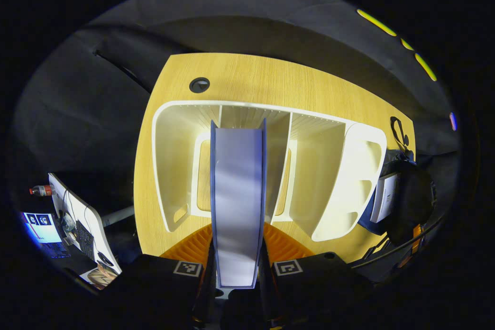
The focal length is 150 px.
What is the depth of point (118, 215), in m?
0.71
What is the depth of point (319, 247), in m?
0.37
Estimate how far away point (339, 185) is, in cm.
18.6
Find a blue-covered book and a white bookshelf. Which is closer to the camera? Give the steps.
Blue-covered book: at (237, 197), depth ≈ 10.5 cm
White bookshelf: at (340, 178), depth ≈ 18.1 cm
Comparison: 10.5 < 18.1
Closer to the camera: blue-covered book
